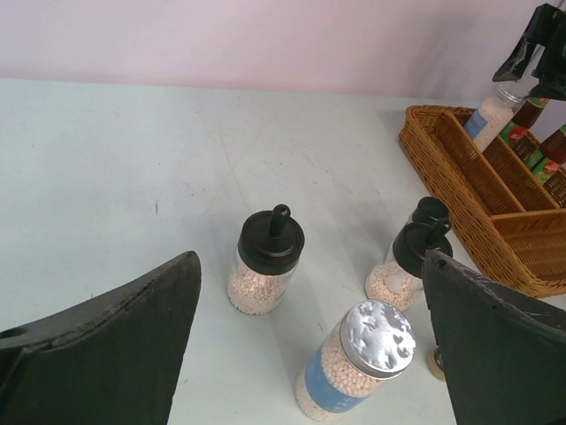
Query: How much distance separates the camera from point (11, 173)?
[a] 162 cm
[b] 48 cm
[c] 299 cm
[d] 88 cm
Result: [b] 48 cm
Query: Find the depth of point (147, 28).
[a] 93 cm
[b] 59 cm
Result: [b] 59 cm
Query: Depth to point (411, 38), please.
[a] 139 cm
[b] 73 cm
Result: [b] 73 cm
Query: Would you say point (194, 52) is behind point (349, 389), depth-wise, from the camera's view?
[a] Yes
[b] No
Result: [a] Yes
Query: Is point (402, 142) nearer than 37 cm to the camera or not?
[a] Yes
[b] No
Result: [b] No
